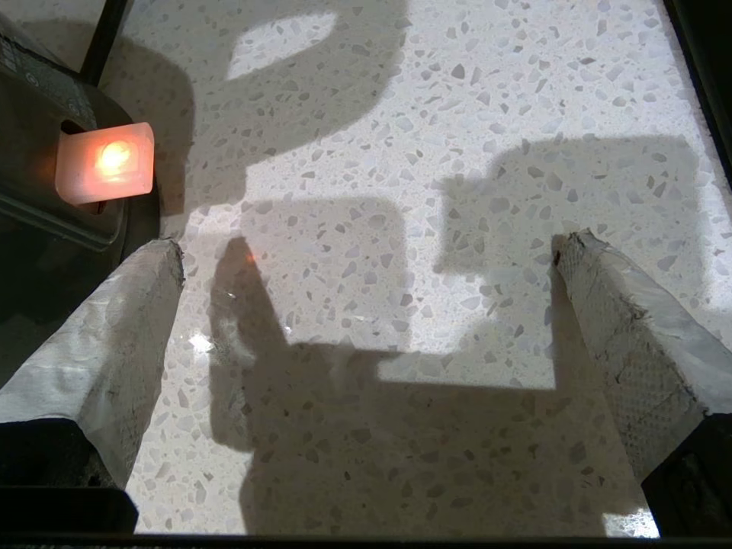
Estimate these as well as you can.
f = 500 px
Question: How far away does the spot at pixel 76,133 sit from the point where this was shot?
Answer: Roughly 11.5 cm from the viewpoint.

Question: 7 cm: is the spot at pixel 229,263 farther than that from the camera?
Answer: Yes.

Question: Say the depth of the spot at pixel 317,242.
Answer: Roughly 14.0 cm.

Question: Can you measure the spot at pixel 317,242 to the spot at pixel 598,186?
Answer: Roughly 7.4 cm in a straight line.

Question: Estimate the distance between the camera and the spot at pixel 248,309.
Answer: Its depth is about 13.9 cm.

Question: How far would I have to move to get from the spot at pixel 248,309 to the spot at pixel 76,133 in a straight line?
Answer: Around 6.2 cm.

